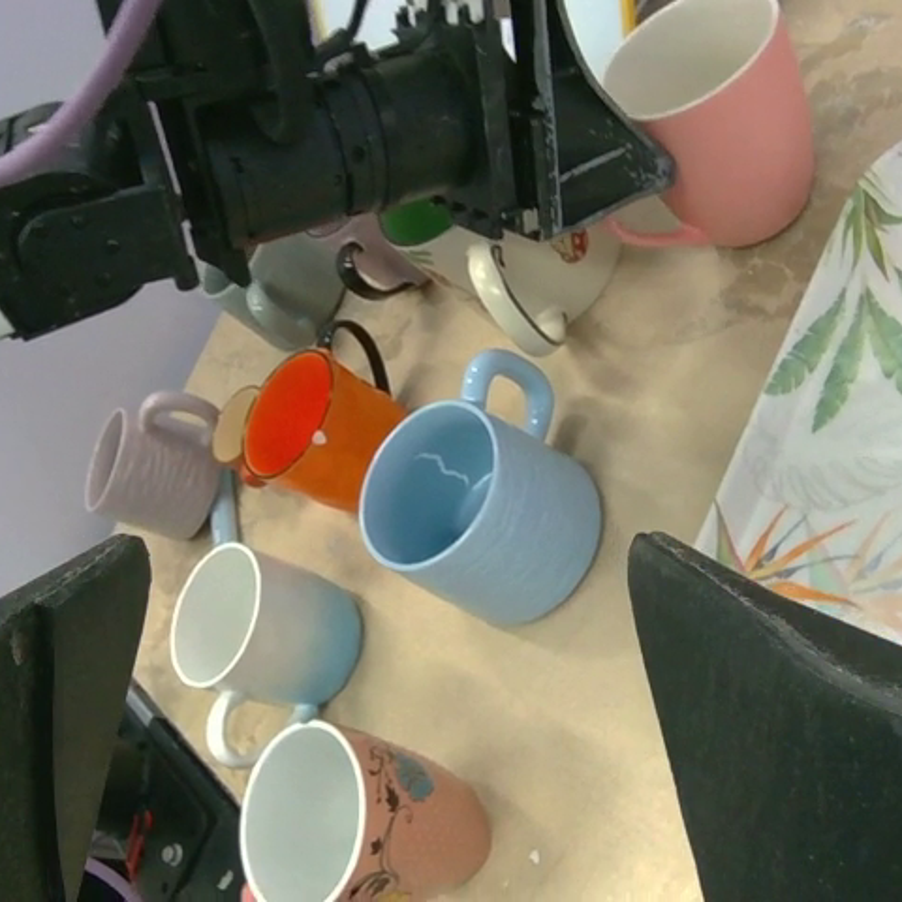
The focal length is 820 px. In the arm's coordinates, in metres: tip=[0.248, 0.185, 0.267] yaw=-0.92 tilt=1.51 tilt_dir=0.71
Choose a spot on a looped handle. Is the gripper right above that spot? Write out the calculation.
Looped handle: at (350, 327)
Spot straight below the gripper: (854, 775)
Gap right in the image ≈ -0.212 m
Gap up in the image ≈ 0.314 m
Image right, in the arm's axes = (cos(yaw), sin(yaw)) = (cos(-0.92), sin(-0.92)) = (0.606, -0.796)
Image up, in the arm's axes = (-sin(yaw), cos(yaw)) = (0.796, 0.606)
Move = gap right × image right + gap up × image up = -0.212 × (0.606, -0.796) + 0.314 × (0.796, 0.606) = (0.121, 0.359) m
New position = tip + move = (0.248, 0.185) + (0.121, 0.359) = (0.369, 0.544) m
Length of the move = √(0.121² + 0.359²) = 0.379 m
Lined up (within 0.02 m)? 0.379 ≥ 0.02, so no
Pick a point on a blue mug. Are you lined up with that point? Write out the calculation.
Blue mug: at (444, 468)
Spot straight below the gripper: (854, 775)
Gap right in the image ≈ -0.146 m
Gap up in the image ≈ 0.176 m
Image right, in the arm's axes = (cos(yaw), sin(yaw)) = (cos(-0.92), sin(-0.92)) = (0.606, -0.796)
Image up, in the arm's axes = (-sin(yaw), cos(yaw)) = (0.796, 0.606)
Move = gap right × image right + gap up × image up = -0.146 × (0.606, -0.796) + 0.176 × (0.796, 0.606) = (0.052, 0.223) m
New position = tip + move = (0.248, 0.185) + (0.052, 0.223) = (0.300, 0.408) m
Length of the move = √(0.052² + 0.223²) = 0.229 m
Lined up (within 0.02 m)? 0.229 ≥ 0.02, so no
